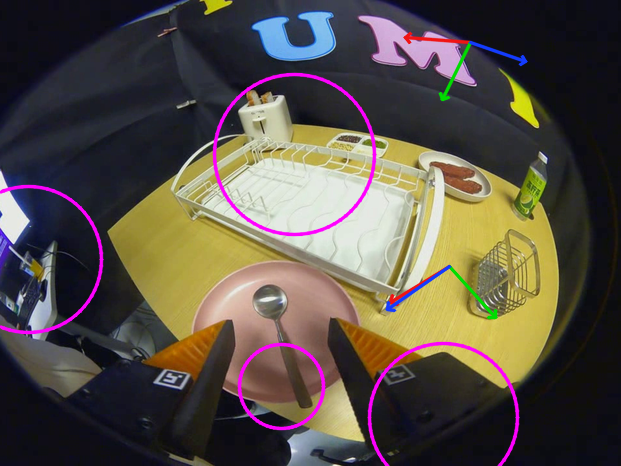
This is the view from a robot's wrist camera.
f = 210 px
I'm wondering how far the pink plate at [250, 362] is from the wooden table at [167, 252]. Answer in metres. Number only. 0.283
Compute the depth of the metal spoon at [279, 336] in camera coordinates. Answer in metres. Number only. 0.212
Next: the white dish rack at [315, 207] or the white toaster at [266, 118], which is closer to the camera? white dish rack
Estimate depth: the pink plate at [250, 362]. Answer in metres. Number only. 0.191
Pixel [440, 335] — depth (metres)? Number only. 0.197
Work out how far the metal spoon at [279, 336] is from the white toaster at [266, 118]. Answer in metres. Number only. 0.535
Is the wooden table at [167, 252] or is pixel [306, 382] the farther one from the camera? wooden table at [167, 252]
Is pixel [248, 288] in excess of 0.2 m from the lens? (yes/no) Yes
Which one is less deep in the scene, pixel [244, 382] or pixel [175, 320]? pixel [244, 382]
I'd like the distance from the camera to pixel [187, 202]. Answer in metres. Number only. 0.331
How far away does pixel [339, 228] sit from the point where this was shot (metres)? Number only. 0.325
